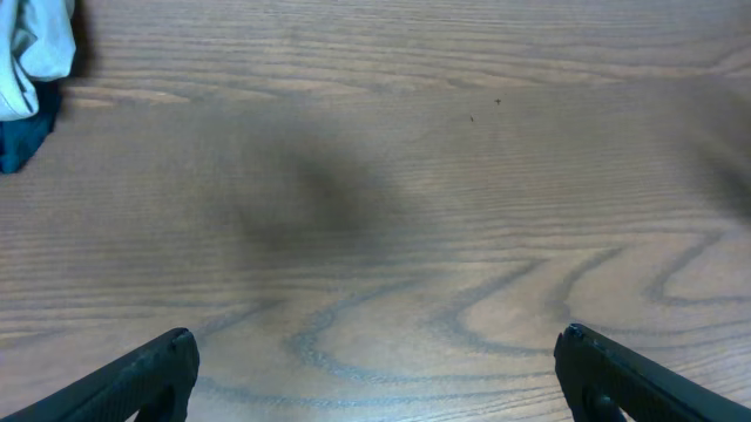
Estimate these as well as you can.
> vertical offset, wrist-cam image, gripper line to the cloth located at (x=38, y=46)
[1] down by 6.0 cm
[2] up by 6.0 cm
2
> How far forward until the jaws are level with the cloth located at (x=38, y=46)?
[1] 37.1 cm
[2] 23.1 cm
2
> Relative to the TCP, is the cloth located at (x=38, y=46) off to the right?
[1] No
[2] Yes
1
